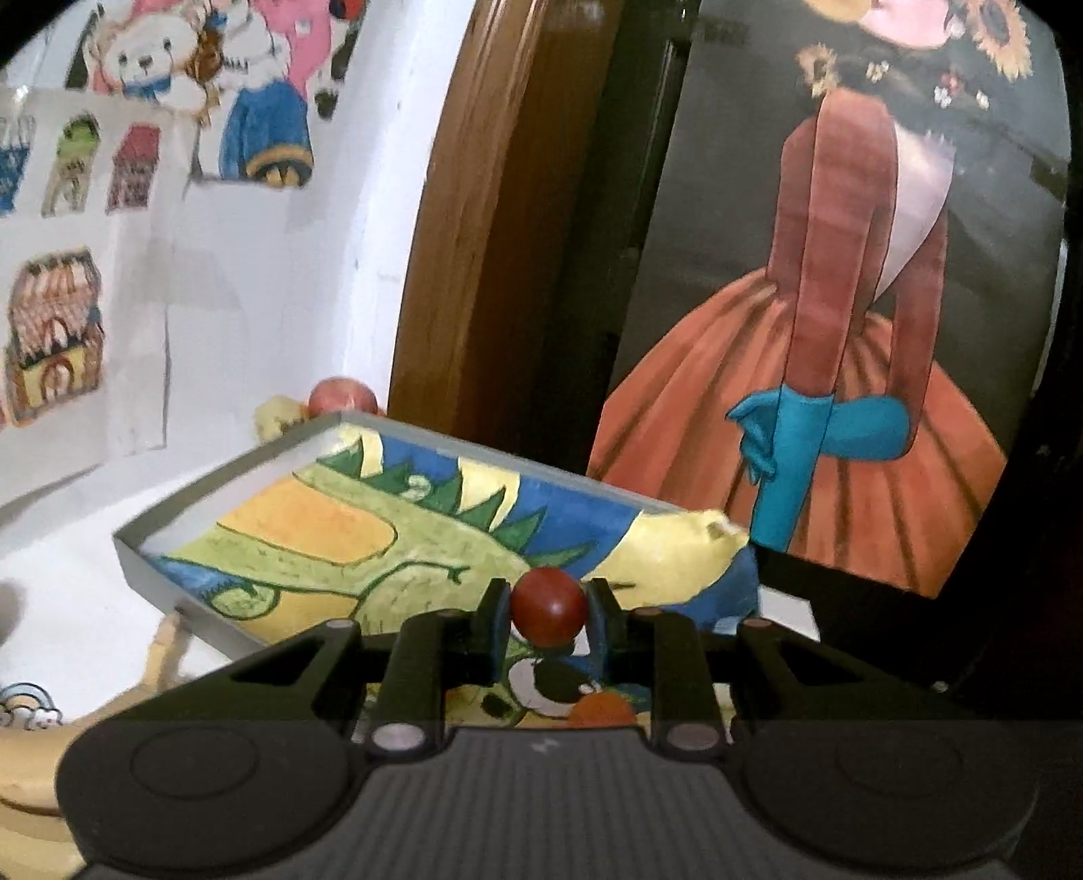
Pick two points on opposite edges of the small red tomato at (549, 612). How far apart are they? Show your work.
True span ≈ 2.5 cm
Endpoints: (549, 567), (549, 649)
Span in the image = 649 - 567 = 82 px
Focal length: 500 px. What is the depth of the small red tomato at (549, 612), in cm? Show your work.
Depth = focal length · true span / span in the image = 500 · 2.5 / 82 = 15.2 cm
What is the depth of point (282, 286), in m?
0.383
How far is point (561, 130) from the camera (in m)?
0.458
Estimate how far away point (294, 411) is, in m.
0.392
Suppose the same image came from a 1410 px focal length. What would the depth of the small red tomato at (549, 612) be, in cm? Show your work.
Depth = focal length · true span / span in the image = 1410 · 2.5 / 82 = 43.0 cm
